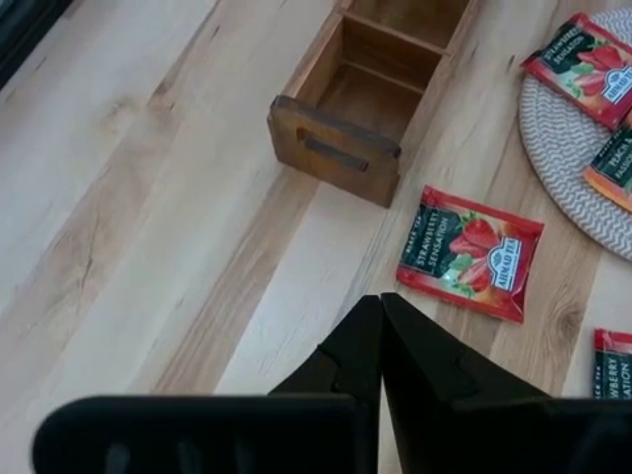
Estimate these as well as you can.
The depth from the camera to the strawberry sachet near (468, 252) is 24.4 cm.
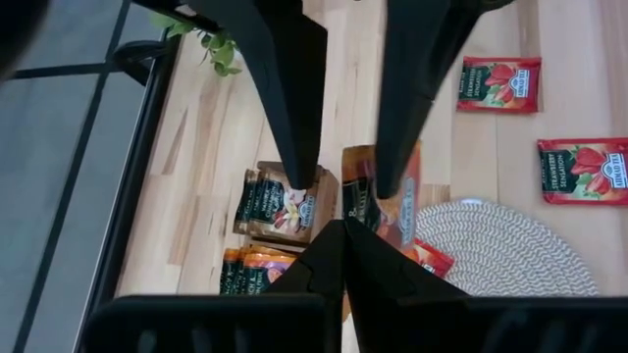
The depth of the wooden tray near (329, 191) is 33.1 cm.
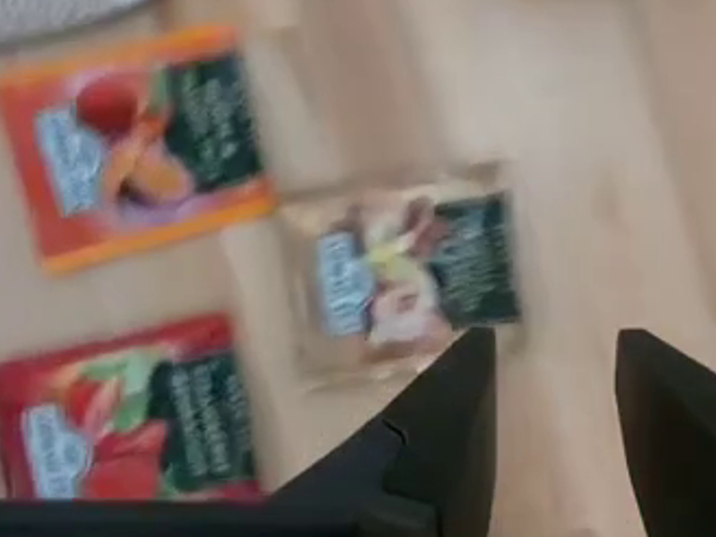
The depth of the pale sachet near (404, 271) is 24.1 cm.
